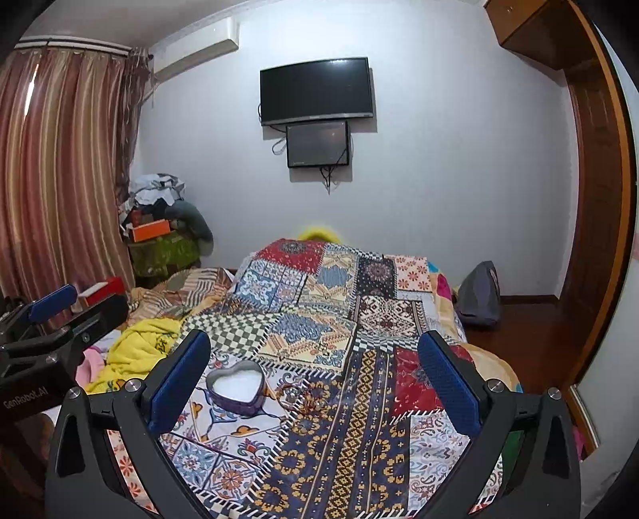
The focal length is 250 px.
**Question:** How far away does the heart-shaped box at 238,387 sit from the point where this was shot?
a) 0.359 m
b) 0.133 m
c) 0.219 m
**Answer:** a) 0.359 m

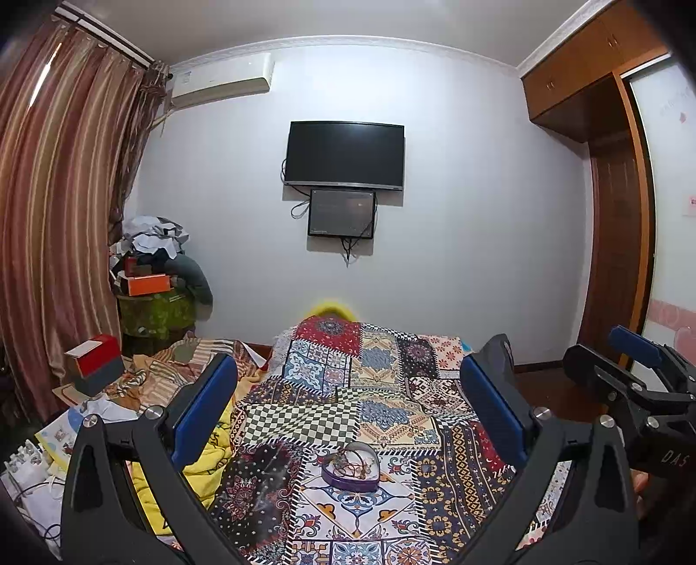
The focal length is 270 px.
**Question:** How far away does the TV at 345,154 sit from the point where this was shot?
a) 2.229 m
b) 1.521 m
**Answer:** b) 1.521 m

